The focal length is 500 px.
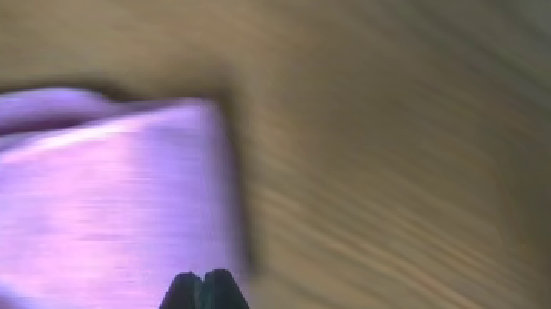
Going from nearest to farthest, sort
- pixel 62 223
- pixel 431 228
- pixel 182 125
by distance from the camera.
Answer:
1. pixel 62 223
2. pixel 182 125
3. pixel 431 228

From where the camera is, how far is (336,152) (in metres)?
0.263

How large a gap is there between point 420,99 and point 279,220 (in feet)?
0.324

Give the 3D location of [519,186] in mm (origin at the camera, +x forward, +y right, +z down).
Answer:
(291, 128, 17)

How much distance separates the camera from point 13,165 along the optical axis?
0.666 feet

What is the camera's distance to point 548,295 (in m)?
0.295

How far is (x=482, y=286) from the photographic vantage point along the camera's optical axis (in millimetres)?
285

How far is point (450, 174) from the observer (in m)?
0.280

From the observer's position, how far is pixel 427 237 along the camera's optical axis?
0.276 m

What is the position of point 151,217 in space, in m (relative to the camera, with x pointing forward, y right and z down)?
(0.222, -0.056, 0.029)

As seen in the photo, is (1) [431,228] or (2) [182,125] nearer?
(2) [182,125]

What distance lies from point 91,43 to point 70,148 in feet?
0.179

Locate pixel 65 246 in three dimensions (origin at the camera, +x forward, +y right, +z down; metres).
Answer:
(0.211, -0.093, 0.041)

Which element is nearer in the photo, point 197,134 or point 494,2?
point 197,134

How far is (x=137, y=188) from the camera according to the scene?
8.62 inches

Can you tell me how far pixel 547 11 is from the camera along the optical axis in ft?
0.973

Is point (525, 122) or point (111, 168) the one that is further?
point (525, 122)

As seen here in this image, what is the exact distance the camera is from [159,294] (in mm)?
224

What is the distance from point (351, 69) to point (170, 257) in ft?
0.432

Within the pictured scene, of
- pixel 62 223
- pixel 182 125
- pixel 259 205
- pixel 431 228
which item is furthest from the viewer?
pixel 431 228

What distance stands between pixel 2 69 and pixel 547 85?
28.6 centimetres

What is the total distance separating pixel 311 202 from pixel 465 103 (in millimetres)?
100

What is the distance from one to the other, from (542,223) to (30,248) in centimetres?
26.3
